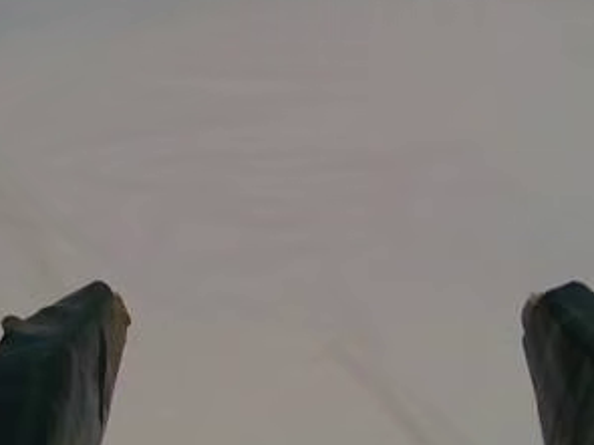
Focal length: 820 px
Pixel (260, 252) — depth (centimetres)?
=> 57.1 centimetres
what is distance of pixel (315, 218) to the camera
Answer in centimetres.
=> 60.1 centimetres
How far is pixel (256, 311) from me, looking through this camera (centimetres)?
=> 52.7 centimetres
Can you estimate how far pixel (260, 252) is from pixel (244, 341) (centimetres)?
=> 8.4 centimetres
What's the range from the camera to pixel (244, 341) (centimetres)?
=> 50.7 centimetres
